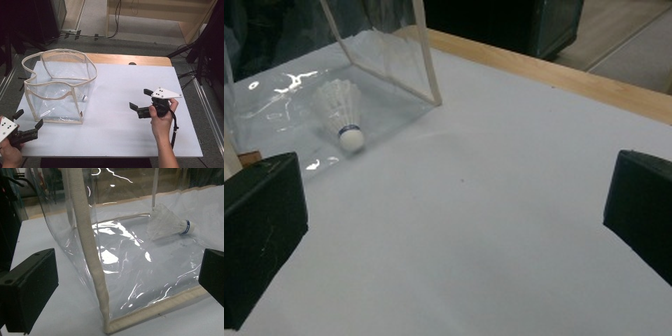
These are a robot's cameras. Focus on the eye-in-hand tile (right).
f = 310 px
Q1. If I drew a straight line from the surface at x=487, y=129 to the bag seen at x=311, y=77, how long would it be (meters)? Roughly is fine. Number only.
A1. 0.30

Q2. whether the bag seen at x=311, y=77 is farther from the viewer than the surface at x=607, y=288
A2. yep

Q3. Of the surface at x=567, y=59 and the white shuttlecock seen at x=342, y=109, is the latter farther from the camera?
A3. nope

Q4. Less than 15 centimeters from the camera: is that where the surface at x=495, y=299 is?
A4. nope

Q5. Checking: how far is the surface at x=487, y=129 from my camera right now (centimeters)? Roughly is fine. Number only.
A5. 35

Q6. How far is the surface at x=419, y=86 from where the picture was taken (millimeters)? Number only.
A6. 406

